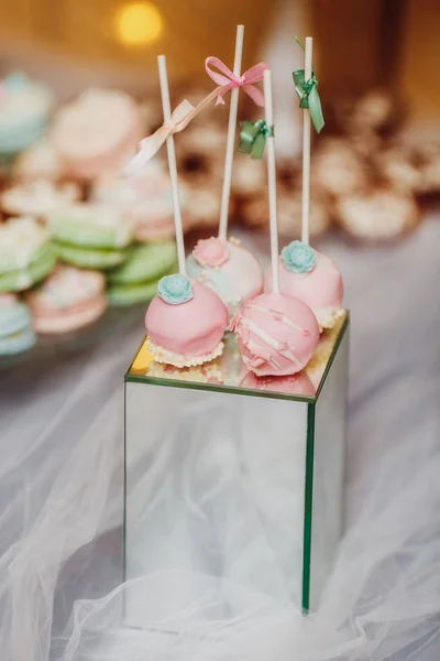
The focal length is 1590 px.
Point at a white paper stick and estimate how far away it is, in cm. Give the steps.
Location: (272, 183)
Edge pixels: (267, 71), (276, 293)
Span in pixels = √((276 - 267)² + (293 - 71)²) = 222 px
True span ≈ 9.8 cm
Distance from the camera = focal length · true span / span in pixels = 1590 · 9.8 / 222 = 70.2 cm
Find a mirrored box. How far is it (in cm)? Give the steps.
Location: (234, 478)
Edge pixels: (144, 626), (347, 313)
Span in pixels = √((347 - 144)² + (626 - 313)²) = 373 px
True span ≈ 17.1 cm
Distance from the camera = focal length · true span / span in pixels = 1590 · 17.1 / 373 = 72.9 cm
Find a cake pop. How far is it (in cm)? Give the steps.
Location: (180, 295)
Edge pixels: (161, 55), (189, 366)
Span in pixels = √((189 - 161)² + (366 - 55)²) = 312 px
True span ≈ 14.0 cm
Distance from the camera = focal length · true span / span in pixels = 1590 · 14.0 / 312 = 71.3 cm
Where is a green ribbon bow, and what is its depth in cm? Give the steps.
Location: (309, 94)
Edge pixels: (296, 38), (319, 132)
Span in pixels = √((319 - 296)² + (132 - 38)²) = 97 px
True span ≈ 4.4 cm
Distance from the camera = focal length · true span / span in pixels = 1590 · 4.4 / 97 = 72.1 cm
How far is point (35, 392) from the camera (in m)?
0.89
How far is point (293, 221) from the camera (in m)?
1.09
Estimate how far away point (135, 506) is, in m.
0.74
